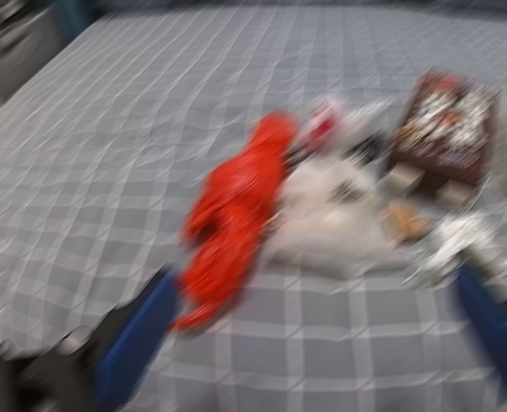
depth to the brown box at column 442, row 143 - 26.0 cm.
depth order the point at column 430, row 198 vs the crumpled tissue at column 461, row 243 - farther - The point at column 430, row 198.
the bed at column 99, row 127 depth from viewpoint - 43.9 cm.
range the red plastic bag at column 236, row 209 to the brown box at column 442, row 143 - 18.6 cm.
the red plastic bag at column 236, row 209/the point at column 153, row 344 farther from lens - The red plastic bag at column 236, row 209.
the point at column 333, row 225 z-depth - 24.2 cm.
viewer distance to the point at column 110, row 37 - 76.1 cm.
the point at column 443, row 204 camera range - 27.0 cm.
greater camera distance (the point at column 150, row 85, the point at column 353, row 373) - The point at column 150, row 85.
